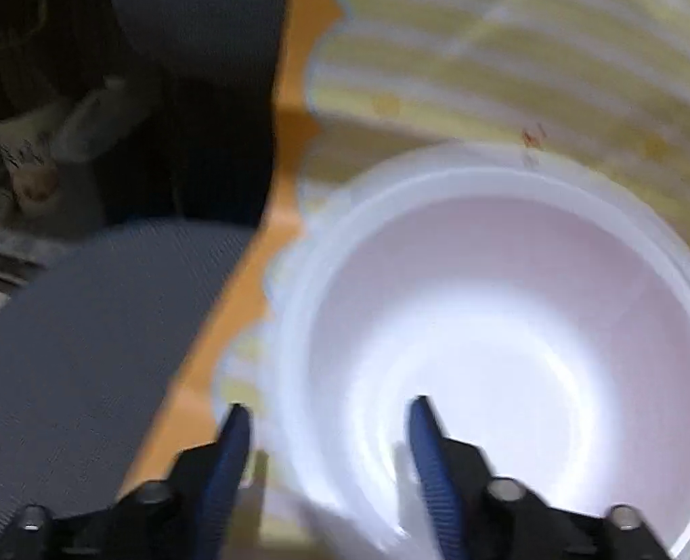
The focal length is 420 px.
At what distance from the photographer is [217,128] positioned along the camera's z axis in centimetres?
26.0

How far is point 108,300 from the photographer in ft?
0.619

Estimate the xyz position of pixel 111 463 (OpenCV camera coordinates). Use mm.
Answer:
(-89, 69, 129)

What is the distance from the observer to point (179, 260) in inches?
8.66

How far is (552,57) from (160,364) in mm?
252

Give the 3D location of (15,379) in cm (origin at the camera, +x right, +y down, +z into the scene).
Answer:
(-15.1, 4.3, 14.4)

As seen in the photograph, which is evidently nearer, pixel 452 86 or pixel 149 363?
pixel 149 363

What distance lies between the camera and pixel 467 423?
0.496 feet

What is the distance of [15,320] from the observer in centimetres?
16.6

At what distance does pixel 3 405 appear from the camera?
133 millimetres

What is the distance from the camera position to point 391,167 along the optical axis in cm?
24.9

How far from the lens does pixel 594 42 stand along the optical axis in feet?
0.563

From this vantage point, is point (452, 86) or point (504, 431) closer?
point (504, 431)

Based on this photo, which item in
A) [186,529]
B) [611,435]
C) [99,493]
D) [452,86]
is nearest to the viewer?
[186,529]

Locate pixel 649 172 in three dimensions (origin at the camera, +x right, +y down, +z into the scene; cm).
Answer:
(18.7, -7.0, 20.1)

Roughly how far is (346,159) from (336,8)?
0.095 meters

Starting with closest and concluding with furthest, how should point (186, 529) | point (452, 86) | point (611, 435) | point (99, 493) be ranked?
point (186, 529) < point (99, 493) < point (611, 435) < point (452, 86)

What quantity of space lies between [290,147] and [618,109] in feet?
0.661

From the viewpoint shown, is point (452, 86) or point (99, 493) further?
point (452, 86)

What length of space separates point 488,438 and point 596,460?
0.160 feet

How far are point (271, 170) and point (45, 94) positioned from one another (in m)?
0.824

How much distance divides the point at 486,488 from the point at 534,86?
0.684ft

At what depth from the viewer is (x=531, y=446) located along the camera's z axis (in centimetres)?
14.5
